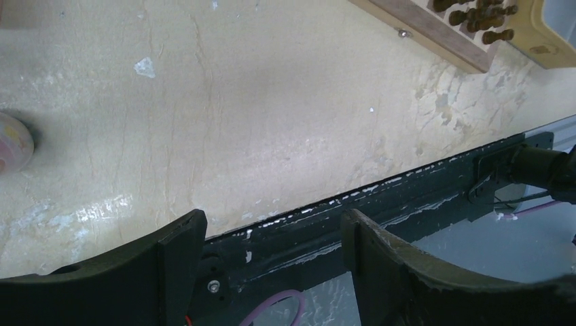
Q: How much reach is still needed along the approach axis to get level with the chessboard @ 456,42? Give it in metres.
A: 0.277 m
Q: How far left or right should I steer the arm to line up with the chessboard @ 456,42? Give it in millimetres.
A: 214 mm to the right
